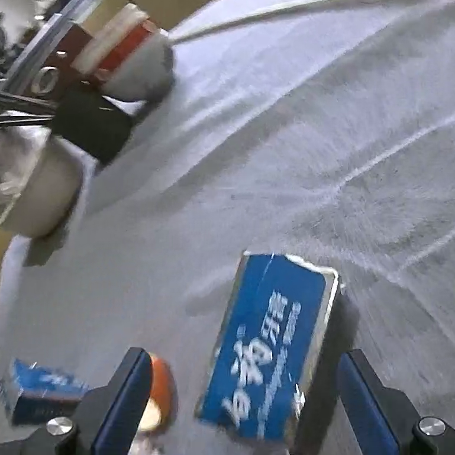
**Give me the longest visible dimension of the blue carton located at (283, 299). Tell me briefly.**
Somewhere around 3 inches.

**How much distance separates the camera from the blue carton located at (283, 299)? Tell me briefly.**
Maybe 6 inches.

